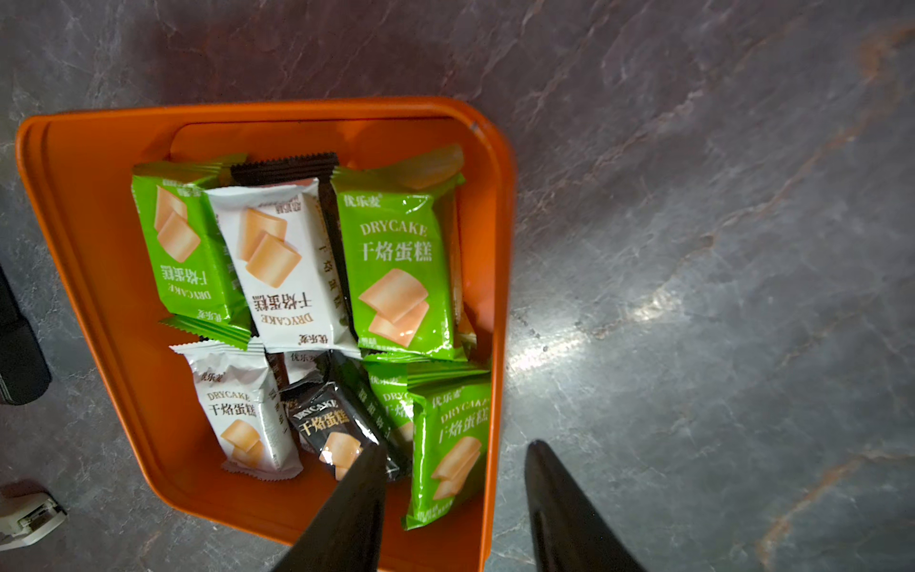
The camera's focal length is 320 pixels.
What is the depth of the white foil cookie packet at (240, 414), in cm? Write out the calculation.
Actual span: about 8.3 cm
Edge pixels: (214, 341), (264, 479)
Apparent span = sqrt((264 - 214)^2 + (479 - 341)^2) = 147 px
Distance from the camera = focal length * actual span / apparent span = 320 * 8.3 / 147 = 18.1 cm
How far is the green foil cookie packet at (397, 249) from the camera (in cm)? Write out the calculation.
Actual span: about 7.5 cm
Edge pixels: (397, 164), (399, 352)
Apparent span = sqrt((399 - 397)^2 + (352 - 164)^2) = 188 px
Distance from the camera = focal length * actual span / apparent span = 320 * 7.5 / 188 = 12.8 cm
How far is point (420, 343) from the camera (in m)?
0.142
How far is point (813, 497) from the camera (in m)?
0.154
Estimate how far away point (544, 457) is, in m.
0.088
